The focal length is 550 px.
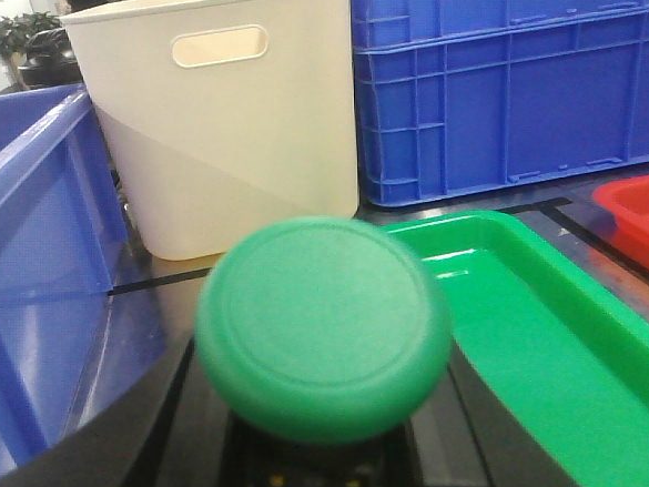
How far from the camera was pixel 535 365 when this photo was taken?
34.7 centimetres

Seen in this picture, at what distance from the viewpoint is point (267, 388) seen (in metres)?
0.071

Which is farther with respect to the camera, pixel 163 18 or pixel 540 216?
pixel 540 216

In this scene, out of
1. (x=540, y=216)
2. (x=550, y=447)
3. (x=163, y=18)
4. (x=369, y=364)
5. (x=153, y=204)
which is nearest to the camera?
(x=369, y=364)

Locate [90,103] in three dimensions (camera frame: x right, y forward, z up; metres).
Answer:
(-0.203, 0.472, 0.122)

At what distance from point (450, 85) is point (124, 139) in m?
0.306

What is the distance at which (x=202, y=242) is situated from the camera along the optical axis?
521 mm

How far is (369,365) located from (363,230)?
0.024 metres

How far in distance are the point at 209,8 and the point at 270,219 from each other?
0.193 m

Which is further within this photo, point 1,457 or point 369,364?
point 1,457

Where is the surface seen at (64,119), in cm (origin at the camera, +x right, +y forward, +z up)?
(-19.1, 40.0, 9.2)

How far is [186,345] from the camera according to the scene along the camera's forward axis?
0.099 m

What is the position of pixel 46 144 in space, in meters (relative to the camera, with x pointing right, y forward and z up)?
(-0.182, 0.356, 0.065)

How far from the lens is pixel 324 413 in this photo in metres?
0.070

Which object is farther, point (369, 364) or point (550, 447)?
point (550, 447)

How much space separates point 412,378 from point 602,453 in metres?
0.265

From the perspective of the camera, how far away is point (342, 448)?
0.084m

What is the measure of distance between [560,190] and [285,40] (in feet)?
1.065

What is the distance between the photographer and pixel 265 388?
71 millimetres

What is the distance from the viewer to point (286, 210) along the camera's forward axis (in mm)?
523

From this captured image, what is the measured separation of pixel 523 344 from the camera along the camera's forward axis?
36.6cm

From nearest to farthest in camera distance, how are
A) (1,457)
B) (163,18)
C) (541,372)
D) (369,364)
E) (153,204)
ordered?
1. (369,364)
2. (1,457)
3. (541,372)
4. (163,18)
5. (153,204)

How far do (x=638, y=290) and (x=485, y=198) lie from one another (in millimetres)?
198
